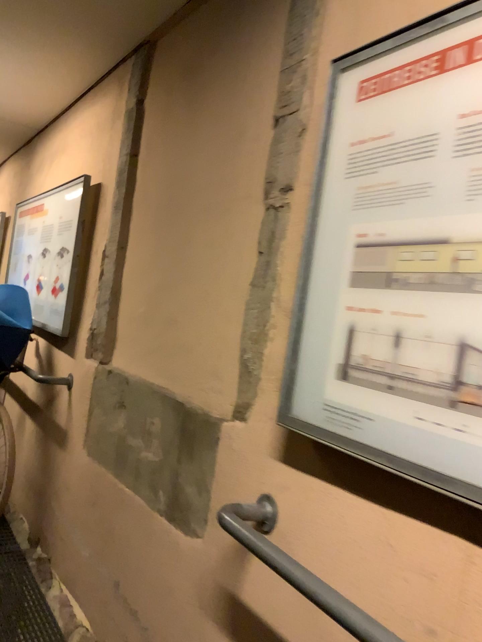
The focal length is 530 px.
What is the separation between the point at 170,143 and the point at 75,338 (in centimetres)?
120

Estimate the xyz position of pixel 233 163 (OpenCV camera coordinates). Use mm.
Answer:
(-23, -531, 1878)

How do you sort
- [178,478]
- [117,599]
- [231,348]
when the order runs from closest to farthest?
[231,348], [178,478], [117,599]

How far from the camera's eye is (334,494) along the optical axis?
1167 mm

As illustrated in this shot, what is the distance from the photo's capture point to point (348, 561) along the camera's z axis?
3.61 ft

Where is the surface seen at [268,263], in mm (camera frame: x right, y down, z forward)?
(83, -148, 1560)

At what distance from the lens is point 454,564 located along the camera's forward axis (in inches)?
35.7

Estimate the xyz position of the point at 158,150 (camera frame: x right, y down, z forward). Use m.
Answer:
(-0.38, -0.75, 2.45)

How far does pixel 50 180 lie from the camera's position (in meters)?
3.92

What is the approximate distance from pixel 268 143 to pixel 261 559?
1187mm

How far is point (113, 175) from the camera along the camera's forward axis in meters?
2.79

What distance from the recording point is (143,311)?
7.82ft

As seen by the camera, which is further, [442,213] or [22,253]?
[22,253]

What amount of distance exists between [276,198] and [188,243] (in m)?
0.62

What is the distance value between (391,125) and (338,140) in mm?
154

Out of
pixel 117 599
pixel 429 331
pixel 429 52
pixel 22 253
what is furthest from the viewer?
pixel 22 253

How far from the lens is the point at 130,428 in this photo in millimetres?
2197

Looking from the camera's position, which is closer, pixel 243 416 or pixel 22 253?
pixel 243 416

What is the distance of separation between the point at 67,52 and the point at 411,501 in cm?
275

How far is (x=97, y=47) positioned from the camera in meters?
2.70

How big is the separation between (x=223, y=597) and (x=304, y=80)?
1.47 m

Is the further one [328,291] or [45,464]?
[45,464]

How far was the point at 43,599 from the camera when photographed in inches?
93.5
